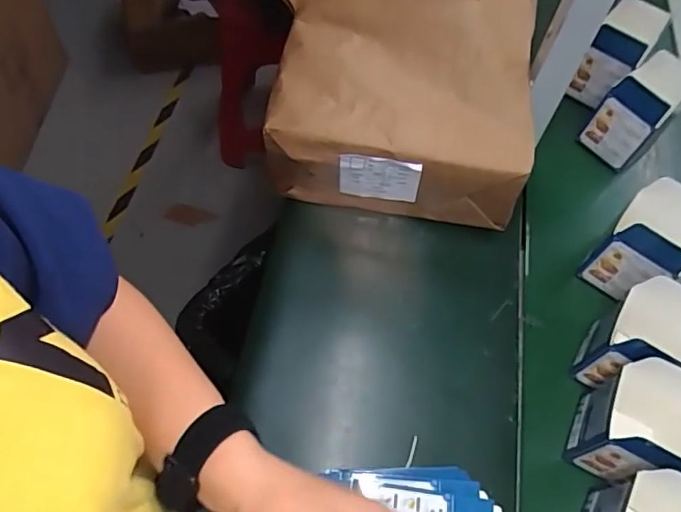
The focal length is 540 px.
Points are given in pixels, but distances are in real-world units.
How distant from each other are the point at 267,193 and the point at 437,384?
105.8cm

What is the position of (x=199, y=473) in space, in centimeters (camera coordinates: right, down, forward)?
(-7.9, 12.2, 29.6)

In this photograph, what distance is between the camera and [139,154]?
1.648 meters

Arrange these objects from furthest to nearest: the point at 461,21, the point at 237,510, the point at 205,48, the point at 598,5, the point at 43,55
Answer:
1. the point at 205,48
2. the point at 43,55
3. the point at 461,21
4. the point at 598,5
5. the point at 237,510

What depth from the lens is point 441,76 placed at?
676mm

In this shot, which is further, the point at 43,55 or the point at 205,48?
the point at 205,48

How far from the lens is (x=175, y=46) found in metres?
1.901

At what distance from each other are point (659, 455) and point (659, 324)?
0.541 feet

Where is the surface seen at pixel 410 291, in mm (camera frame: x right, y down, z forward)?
(87, 45, 682)

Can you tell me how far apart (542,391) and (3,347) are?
557 mm

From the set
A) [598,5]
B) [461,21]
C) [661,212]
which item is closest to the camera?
[598,5]

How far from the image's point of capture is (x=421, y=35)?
70.2 cm

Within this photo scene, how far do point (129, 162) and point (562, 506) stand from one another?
1.478 meters

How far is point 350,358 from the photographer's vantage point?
0.623 meters

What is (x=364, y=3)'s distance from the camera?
2.363 ft

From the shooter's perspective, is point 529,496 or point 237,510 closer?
point 237,510

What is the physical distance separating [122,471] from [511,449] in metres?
0.446

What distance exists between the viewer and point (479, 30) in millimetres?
694

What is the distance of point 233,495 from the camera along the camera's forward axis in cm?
28.7

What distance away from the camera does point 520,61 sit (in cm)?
67.6

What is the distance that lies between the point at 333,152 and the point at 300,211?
0.428 ft

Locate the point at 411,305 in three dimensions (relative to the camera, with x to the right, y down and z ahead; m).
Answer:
(0.087, 0.062, 0.667)

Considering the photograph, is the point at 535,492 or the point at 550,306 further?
the point at 550,306
